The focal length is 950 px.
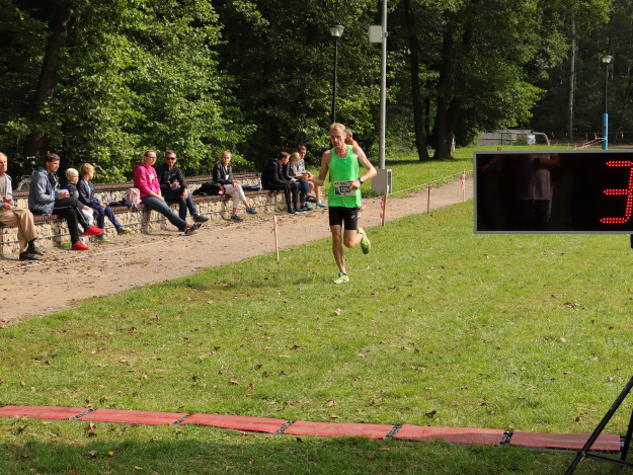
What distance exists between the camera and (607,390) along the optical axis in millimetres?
7600

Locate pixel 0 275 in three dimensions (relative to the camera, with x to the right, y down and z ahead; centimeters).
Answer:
(-463, 56, 1393)

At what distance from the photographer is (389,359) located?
8.80 meters

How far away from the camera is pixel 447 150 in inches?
1918

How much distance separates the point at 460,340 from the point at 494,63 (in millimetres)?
40981

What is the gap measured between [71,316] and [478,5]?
40.3m

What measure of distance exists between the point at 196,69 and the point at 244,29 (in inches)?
307

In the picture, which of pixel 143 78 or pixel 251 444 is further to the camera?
pixel 143 78

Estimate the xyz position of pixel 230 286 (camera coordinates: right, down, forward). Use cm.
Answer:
(-118, 66, 1301)

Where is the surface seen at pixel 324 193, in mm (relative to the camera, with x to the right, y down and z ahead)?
(242, -1299, 28300)

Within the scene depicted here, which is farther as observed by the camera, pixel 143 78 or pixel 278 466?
pixel 143 78

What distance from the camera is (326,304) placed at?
11.5 meters

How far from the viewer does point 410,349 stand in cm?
916

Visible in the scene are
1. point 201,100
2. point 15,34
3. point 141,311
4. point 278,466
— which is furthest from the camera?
point 201,100

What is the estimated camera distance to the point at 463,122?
56909 millimetres

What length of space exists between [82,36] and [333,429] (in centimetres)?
2444

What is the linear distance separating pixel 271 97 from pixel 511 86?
15.2m

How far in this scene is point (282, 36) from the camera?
40.4m

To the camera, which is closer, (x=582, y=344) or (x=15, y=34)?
(x=582, y=344)

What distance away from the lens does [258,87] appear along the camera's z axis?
137 feet

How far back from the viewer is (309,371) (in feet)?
27.4

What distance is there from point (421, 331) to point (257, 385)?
8.51 feet

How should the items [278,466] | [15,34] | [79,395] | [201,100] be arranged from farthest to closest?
[201,100], [15,34], [79,395], [278,466]
